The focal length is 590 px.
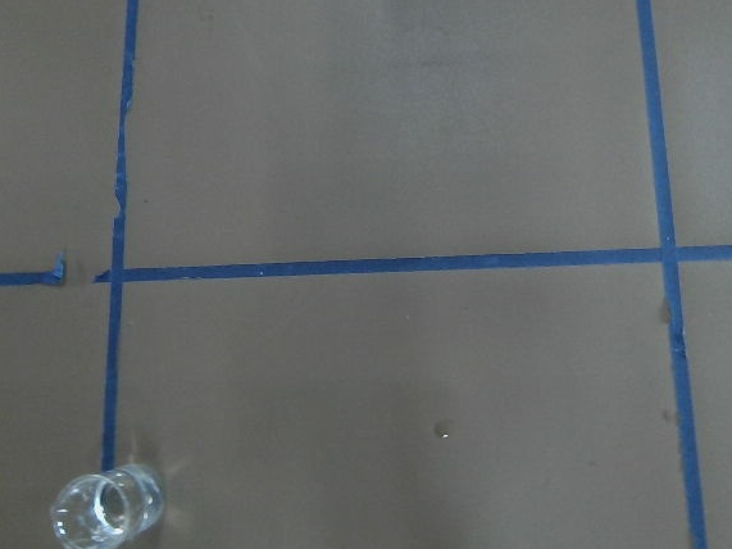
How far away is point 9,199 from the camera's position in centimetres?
47.2

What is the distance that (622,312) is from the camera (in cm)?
40.8

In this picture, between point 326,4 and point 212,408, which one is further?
point 326,4

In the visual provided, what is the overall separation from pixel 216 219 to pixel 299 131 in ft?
0.304

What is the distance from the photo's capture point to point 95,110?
47.4 centimetres

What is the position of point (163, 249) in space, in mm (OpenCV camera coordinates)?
(-154, -19, 452)

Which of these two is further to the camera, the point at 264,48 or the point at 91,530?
the point at 264,48

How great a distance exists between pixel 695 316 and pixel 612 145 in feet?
0.432

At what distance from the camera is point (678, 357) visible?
15.73 inches

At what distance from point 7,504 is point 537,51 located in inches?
20.32

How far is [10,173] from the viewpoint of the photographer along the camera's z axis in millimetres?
475

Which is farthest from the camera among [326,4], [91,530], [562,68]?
[326,4]

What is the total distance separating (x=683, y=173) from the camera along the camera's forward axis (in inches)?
16.34

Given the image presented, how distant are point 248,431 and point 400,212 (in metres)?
0.192

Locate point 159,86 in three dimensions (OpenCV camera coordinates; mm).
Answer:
(-165, -150, 471)

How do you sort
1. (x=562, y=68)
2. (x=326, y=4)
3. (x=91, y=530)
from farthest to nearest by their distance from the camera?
(x=326, y=4)
(x=562, y=68)
(x=91, y=530)

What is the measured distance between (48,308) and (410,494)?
305mm

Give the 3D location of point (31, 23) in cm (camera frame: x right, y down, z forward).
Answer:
(-28.0, -21.0, 49.2)

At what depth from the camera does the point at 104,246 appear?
0.458m

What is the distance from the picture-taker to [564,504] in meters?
0.396

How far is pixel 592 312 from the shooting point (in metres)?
0.410

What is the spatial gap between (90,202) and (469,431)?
0.335 metres
